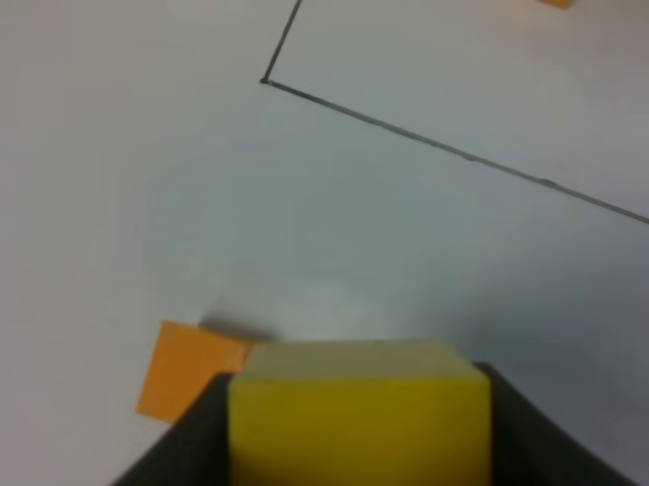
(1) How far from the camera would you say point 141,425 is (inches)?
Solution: The distance between the lens and point 141,425 is 4.3in.
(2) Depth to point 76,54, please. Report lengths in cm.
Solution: From where the picture was taken, point 76,54 is about 34.8cm away.
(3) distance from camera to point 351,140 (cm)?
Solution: The z-distance from the camera to point 351,140 is 30.6cm.
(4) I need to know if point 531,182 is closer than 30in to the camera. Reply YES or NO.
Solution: YES
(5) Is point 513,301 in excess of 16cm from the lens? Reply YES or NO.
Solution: YES
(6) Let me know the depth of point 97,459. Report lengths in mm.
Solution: Point 97,459 has a depth from the camera of 92mm.
